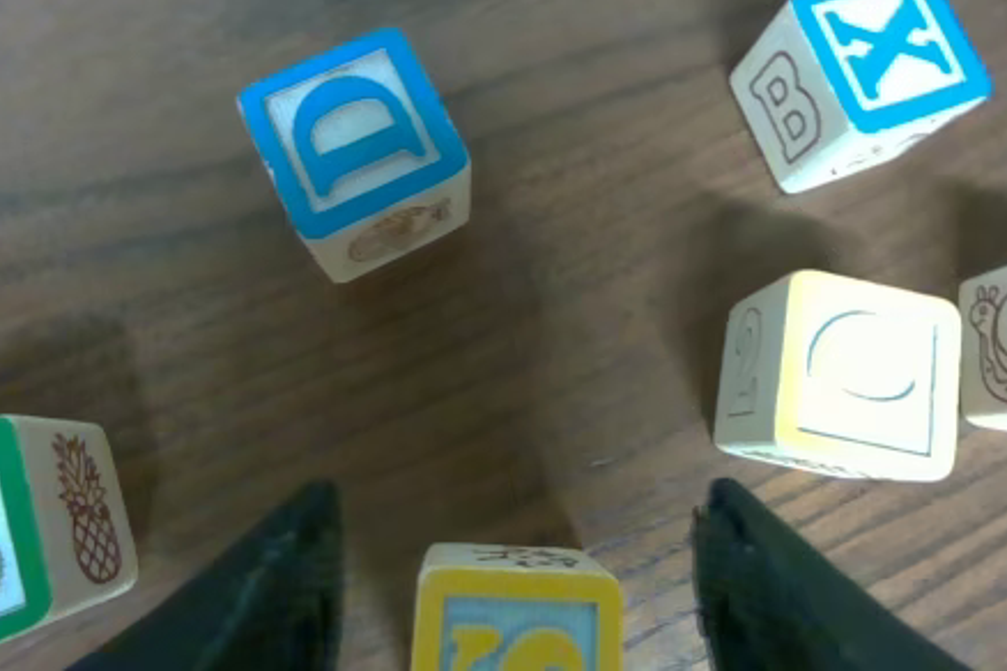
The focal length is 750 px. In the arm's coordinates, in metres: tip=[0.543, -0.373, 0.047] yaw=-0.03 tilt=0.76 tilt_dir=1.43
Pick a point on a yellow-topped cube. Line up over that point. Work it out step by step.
Yellow-topped cube: at (520, 605)
Going straight down, the gripper lands at: (483, 511)
Gap right in the picture ≈ 0.004 m
Gap up in the picture ≈ -0.013 m
Picture right, in the arm's axes = (cos(yaw), sin(yaw)) = (cos(-0.03), sin(-0.03)) = (1.000, -0.030)
Picture up, in the arm's axes = (-sin(yaw), cos(yaw)) = (0.030, 1.000)
Move = gap right × picture right + gap up × picture up = 0.004 × (1.000, -0.030) + (-0.013) × (0.030, 1.000) = (0.004, -0.013) m
New position = tip + move = (0.543, -0.373) + (0.004, -0.013) = (0.547, -0.386) m
Length of the move = √(0.004² + (-0.013)²) = 0.014 m
Lined up before the move (within 0.02 m)? 0.014 < 0.02, so yes
